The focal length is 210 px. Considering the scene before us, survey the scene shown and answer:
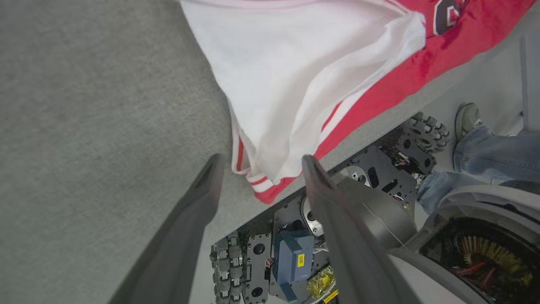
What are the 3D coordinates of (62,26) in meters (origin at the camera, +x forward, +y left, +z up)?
(0.097, 0.104, 0.060)

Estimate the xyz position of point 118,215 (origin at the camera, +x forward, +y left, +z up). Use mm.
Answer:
(132, 98, -46)

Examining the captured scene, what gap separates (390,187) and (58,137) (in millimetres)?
653

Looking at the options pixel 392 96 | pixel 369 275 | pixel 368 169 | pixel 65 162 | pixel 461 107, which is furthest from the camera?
pixel 461 107

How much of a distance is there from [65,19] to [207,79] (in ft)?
0.244

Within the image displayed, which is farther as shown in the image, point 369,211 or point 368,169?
point 368,169

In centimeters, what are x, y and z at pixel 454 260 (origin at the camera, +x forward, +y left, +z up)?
(26.0, -24.4, -15.2)

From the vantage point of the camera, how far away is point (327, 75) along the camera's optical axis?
13.9 cm

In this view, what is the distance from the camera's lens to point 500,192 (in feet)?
0.732

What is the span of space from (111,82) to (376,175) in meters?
0.584

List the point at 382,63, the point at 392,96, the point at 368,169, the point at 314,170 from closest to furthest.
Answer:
the point at 314,170
the point at 382,63
the point at 392,96
the point at 368,169

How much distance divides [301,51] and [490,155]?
1.021 meters

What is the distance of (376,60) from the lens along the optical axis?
0.479 feet

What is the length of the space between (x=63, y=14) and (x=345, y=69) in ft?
0.534

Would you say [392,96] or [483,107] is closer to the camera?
[392,96]

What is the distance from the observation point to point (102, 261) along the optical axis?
0.138 m

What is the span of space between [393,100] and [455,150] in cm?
97.6

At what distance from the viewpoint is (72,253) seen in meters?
0.128

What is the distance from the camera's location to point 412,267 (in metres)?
0.194

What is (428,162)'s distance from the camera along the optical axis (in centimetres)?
55.7

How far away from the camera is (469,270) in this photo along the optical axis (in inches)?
9.52

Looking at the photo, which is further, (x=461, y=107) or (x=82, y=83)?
(x=461, y=107)

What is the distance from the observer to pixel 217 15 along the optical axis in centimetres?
11.1
